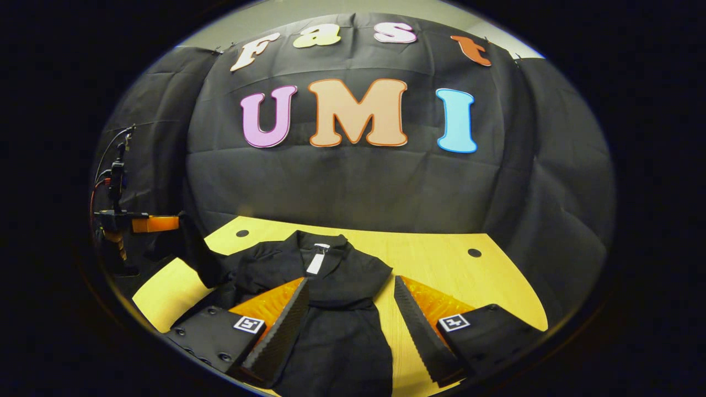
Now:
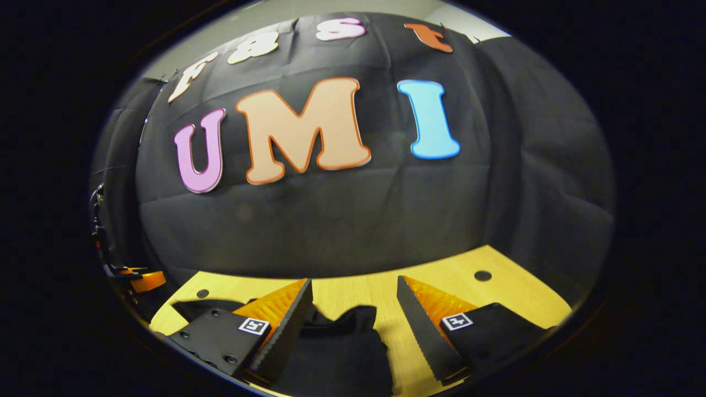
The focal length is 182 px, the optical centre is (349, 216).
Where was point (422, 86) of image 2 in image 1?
[456, 95]
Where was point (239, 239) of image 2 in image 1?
[293, 186]
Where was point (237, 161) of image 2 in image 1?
[303, 128]
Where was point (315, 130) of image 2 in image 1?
[369, 115]
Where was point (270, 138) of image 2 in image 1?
[334, 115]
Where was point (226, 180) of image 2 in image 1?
[290, 140]
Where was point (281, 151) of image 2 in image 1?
[341, 126]
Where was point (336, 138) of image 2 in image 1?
[384, 123]
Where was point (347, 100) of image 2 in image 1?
[396, 97]
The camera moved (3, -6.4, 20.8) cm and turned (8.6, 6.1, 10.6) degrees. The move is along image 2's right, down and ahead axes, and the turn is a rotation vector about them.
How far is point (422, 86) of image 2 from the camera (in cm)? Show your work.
Same point in image 1: (456, 95)
Lens distortion: too large to triangulate
Estimated depth ≈ 38.4 cm
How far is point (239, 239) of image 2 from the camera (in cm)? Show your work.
Same point in image 1: (293, 186)
Lens distortion: too large to triangulate
Estimated depth ≈ 49.2 cm
